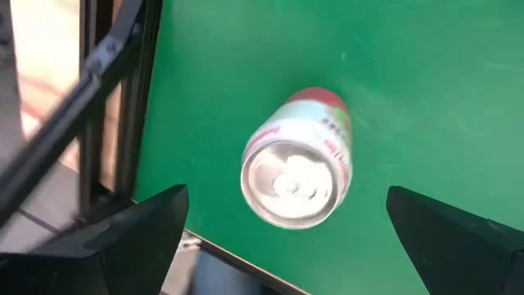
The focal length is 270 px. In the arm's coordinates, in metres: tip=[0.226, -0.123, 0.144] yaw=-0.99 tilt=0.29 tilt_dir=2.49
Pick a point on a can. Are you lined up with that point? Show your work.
Can: at (297, 167)
Where the gripper would land: (304, 151)
Error right in the image ≈ -0.004 m
Error up in the image ≈ -0.011 m
Image right, in the arm's axes = (cos(yaw), sin(yaw)) = (cos(-0.99), sin(-0.99)) = (0.549, -0.836)
Image up, in the arm's axes = (-sin(yaw), cos(yaw)) = (0.836, 0.549)
Move = error right × image right + error up × image up = -0.004 × (0.549, -0.836) + (-0.011) × (0.836, 0.549) = (-0.011, -0.003) m
New position = tip + move = (0.226, -0.123) + (-0.011, -0.003) = (0.215, -0.126) m
Distance to move = √((-0.011)² + (-0.003)²) = 0.011 m
Lined up (within 0.02 m)? 0.011 < 0.02, so yes
